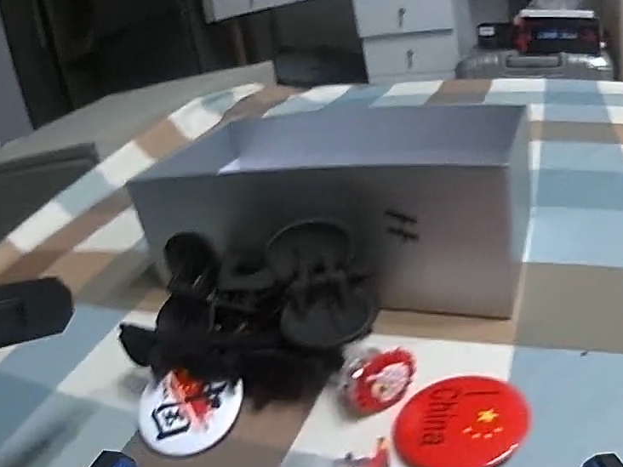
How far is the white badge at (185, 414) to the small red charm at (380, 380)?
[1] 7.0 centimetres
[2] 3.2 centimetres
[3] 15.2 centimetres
[1] 7.0 centimetres
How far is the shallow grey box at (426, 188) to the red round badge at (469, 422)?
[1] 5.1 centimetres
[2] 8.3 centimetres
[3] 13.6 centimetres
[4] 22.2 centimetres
[2] 8.3 centimetres
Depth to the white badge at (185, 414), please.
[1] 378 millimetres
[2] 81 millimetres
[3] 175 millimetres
[3] 175 millimetres
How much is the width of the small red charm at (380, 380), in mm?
24 millimetres
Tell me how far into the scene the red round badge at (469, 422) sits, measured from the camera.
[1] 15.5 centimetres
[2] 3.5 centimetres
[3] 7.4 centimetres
[1] 15.5 centimetres
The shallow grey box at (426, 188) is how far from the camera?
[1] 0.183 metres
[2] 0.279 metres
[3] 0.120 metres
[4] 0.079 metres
[1] 0.183 metres
